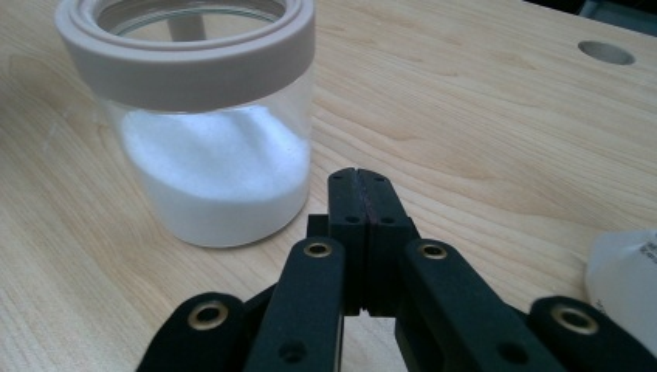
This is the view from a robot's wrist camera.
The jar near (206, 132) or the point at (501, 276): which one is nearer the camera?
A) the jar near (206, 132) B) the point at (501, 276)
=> A
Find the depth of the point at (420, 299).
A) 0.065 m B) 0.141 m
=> A
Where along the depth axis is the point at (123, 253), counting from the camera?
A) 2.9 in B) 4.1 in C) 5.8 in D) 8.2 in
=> C
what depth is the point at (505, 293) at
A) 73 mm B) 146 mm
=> B
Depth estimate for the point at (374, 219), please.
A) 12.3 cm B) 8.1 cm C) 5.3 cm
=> B
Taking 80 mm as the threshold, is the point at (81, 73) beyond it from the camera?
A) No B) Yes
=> B
